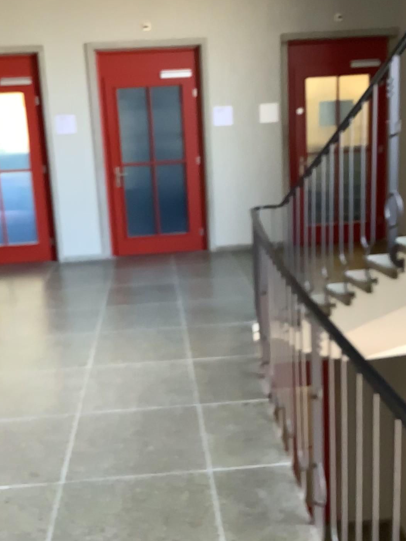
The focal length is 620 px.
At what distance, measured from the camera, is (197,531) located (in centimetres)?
254

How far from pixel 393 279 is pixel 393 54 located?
45.2 inches

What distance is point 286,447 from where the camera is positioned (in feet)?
9.98

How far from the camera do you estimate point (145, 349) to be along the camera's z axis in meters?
4.44

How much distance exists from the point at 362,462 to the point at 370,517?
15 cm

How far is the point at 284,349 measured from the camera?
297cm

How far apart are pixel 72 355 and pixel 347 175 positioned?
2.23 meters

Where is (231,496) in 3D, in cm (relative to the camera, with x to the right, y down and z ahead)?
(12, 97, 275)

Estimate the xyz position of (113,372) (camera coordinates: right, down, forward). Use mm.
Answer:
(-582, 659, 4071)

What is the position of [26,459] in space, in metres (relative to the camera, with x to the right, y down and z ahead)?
(-0.87, 0.93, 3.10)

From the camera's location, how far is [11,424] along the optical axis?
11.3 feet

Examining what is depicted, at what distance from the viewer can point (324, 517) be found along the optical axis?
7.90 ft

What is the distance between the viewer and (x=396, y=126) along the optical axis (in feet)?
9.98

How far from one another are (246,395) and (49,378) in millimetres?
1283

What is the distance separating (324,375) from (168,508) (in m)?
0.96

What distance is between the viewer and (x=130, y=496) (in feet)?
9.10

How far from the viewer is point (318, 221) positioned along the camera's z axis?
160 inches
